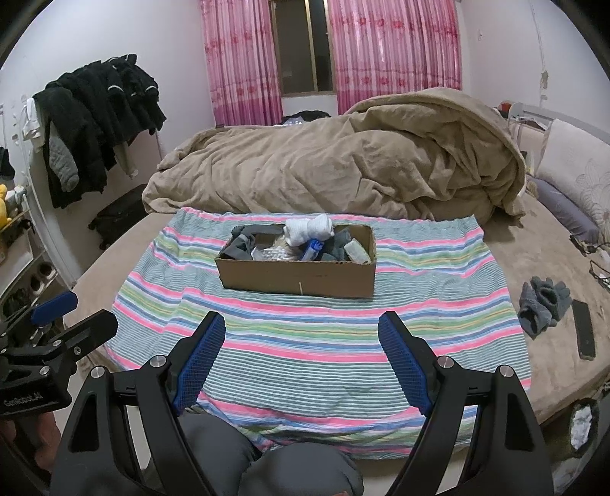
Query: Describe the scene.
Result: A bedroom has a large bed with a bunched-up tan duvet and a striped cloth spread over its near side, where an open box of assorted items sits. Dark clothes hang on the left wall, and pink curtains frame a window at the back. Black gripper arms with blue pads reach in from the bottom of the view.
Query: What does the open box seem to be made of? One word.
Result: Cardboard
Query: What is the depth value of the striped cloth near 305,336?
Result: 30.9 cm
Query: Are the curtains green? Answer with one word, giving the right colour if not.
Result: Pink
